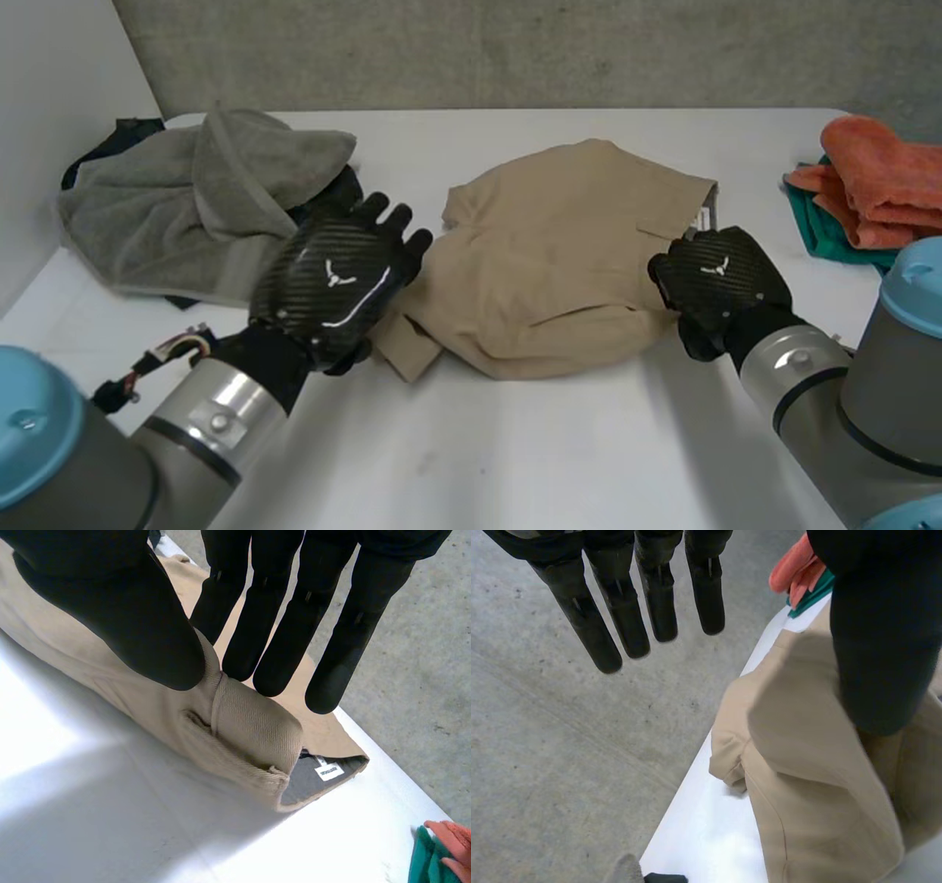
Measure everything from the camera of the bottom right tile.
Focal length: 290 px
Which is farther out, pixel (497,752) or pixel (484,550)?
Probably pixel (484,550).
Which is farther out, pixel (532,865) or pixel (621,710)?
Probably pixel (621,710).
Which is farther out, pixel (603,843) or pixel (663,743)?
Probably pixel (663,743).
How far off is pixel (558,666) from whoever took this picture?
Somewhere near 66.4 cm.
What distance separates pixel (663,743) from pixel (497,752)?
~34.2 cm
